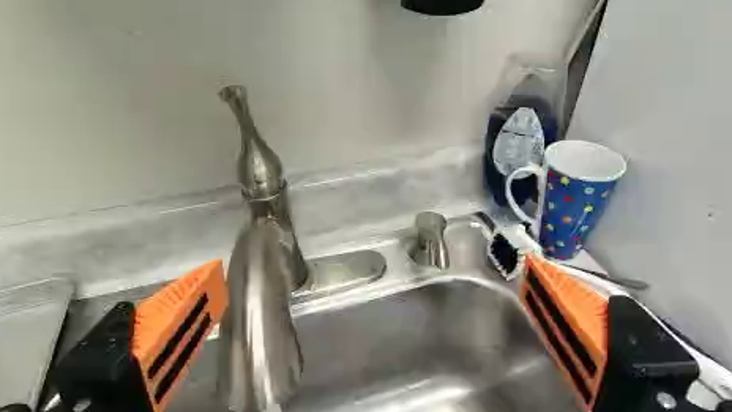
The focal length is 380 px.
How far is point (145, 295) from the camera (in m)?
0.48
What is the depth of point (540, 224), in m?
0.50
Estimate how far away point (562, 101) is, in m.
0.47
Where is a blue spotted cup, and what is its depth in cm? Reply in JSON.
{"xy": [581, 172], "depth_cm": 44.9}
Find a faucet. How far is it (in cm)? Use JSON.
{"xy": [257, 344], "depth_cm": 22.1}
